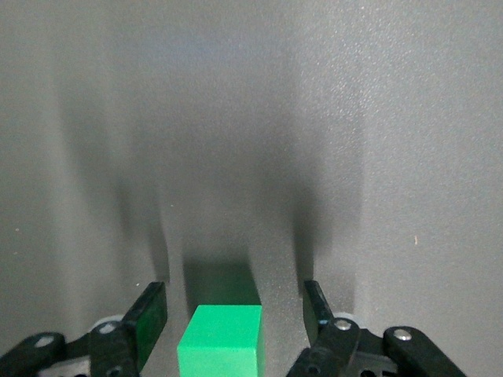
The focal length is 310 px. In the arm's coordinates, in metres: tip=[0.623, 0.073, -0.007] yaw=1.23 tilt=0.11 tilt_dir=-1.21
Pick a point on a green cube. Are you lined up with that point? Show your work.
Green cube: at (220, 344)
Going straight down, the gripper lands at: (234, 306)
Error right in the image ~ -0.001 m
Error up in the image ~ 0.003 m
Image right, in the arm's axes = (cos(yaw), sin(yaw)) = (cos(1.23), sin(1.23)) = (0.334, 0.942)
Image up, in the arm's axes = (-sin(yaw), cos(yaw)) = (-0.942, 0.334)
Move = error right * image right + error up * image up = -0.001 * (0.334, 0.942) + 0.003 * (-0.942, 0.334) = (-0.003, 0.000) m
Goal = tip + move = (0.623, 0.073) + (-0.003, 0.000) = (0.620, 0.073) m
Distance to move = sqrt((-0.003)**2 + 0.000**2) = 0.003 m
Lined up (within 0.02 m)? 0.003 < 0.02, so yes
